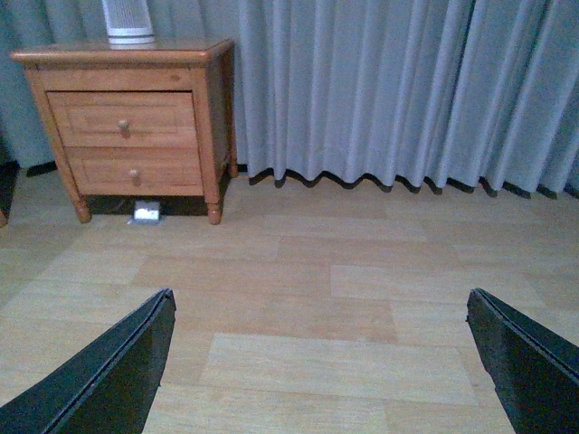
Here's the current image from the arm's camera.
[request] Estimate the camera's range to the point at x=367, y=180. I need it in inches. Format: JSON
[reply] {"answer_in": 56.7}
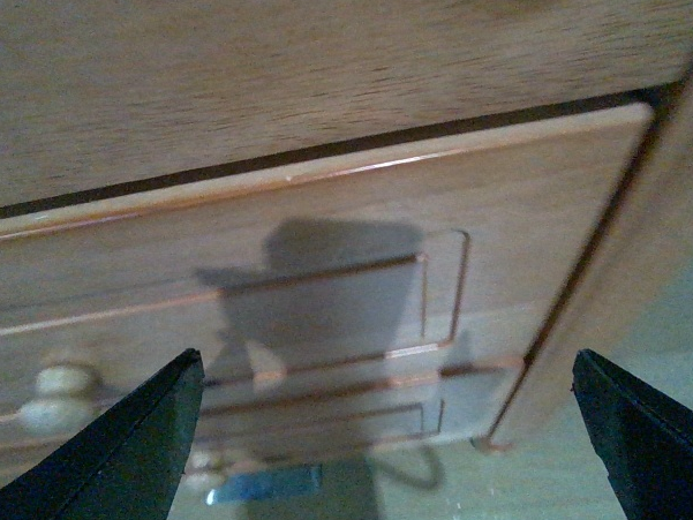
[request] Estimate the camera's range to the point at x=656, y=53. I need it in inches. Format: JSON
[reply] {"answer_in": 3.7}
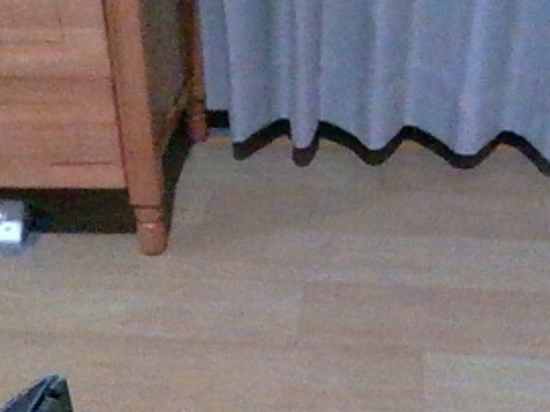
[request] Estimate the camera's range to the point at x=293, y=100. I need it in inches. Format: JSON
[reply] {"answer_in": 50.9}
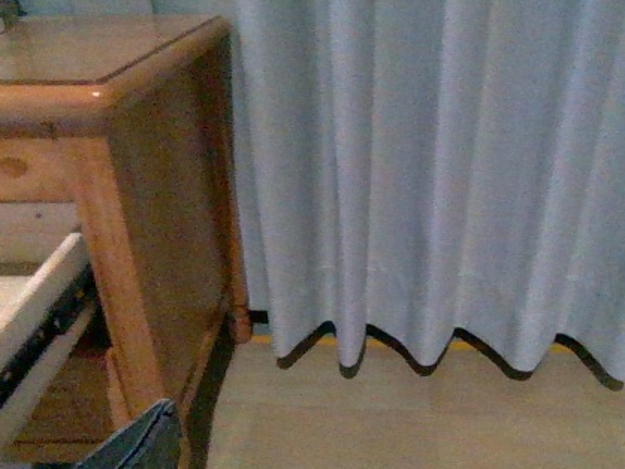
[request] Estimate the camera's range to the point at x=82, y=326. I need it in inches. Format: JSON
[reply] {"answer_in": 21.1}
